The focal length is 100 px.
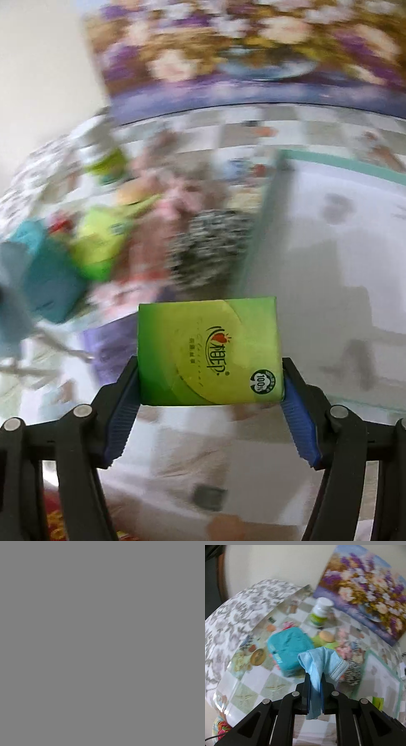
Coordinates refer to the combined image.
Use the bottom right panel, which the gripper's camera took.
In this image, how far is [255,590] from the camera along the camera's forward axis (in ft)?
1.35

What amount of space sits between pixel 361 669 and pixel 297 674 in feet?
0.72

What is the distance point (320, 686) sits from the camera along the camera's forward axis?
90 millimetres

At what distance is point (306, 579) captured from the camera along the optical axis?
1.569ft

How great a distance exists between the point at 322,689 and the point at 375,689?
0.32 meters

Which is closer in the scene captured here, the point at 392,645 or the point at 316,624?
the point at 316,624

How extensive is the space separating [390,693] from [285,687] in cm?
43.4

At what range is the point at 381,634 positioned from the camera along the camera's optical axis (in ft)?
1.41

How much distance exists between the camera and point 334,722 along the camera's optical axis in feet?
0.58

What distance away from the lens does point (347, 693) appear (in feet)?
0.77

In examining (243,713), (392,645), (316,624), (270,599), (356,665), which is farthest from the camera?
(392,645)

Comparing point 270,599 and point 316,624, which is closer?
point 316,624

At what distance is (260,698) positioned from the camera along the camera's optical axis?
18.2 centimetres

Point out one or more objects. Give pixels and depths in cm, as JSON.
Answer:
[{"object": "teal plastic box", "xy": [289, 645], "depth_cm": 17.4}, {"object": "light blue face mask", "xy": [321, 659], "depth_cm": 11.4}, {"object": "flower painting", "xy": [368, 591], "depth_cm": 33.5}, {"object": "white bottle", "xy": [321, 613], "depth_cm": 28.2}]

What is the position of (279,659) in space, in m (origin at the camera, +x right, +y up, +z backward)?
(-0.046, -0.023, -0.159)

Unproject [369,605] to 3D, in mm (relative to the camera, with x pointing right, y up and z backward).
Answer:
(322, 214, -373)

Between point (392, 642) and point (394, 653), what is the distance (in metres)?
0.07

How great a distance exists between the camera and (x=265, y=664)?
231 millimetres
